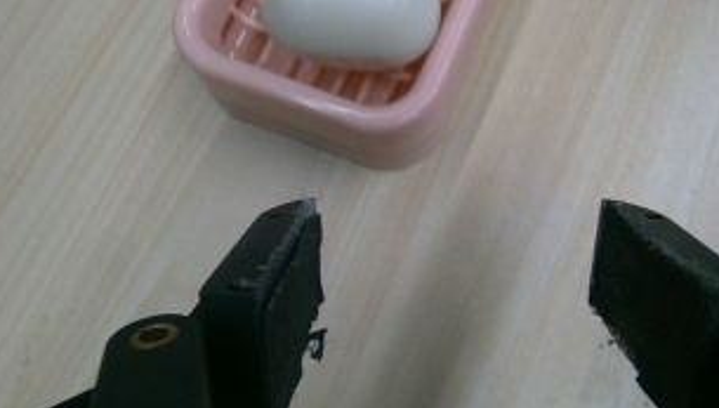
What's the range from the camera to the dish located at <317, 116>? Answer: 5.9 inches
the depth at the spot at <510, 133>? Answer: 6.7 inches
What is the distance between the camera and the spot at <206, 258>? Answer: 6.8 inches
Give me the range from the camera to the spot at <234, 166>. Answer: 7.1 inches
